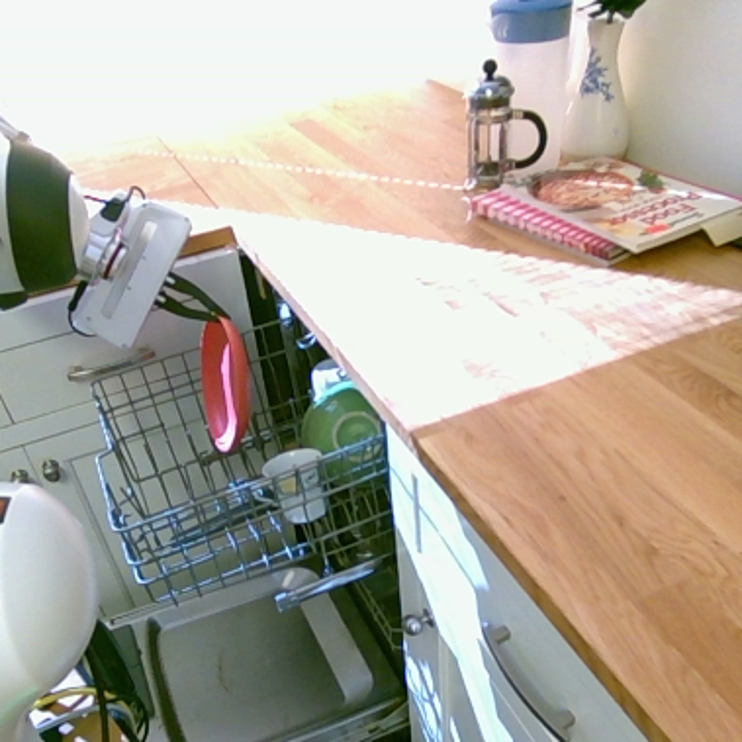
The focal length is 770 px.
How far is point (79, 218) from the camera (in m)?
0.973
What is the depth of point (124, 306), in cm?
101.7
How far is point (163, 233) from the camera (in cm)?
101.1
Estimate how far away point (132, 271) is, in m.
1.012
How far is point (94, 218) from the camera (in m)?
0.976
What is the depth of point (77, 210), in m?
0.981
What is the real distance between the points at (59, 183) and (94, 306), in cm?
16.4
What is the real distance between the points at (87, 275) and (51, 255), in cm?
4.8
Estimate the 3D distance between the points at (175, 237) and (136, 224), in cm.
5.2
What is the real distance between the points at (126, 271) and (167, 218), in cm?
8.8
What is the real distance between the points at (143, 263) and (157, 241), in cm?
3.4
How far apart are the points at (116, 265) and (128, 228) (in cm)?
5.1
